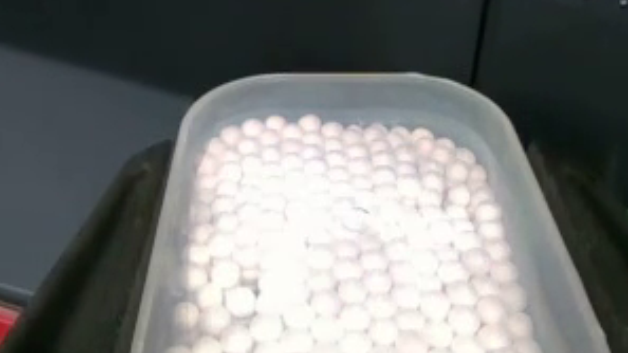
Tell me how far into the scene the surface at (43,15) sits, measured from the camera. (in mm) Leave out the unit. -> 401
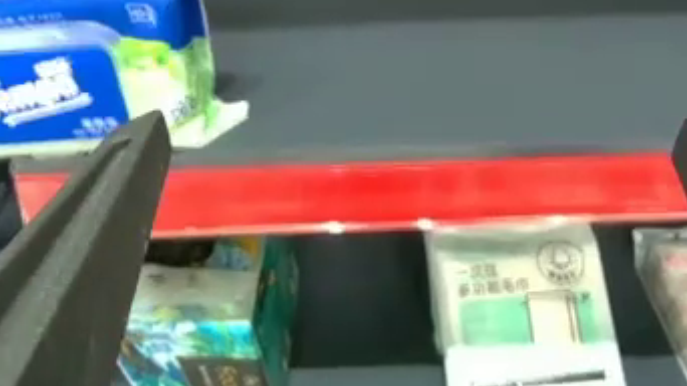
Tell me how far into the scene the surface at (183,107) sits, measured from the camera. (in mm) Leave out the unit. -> 367
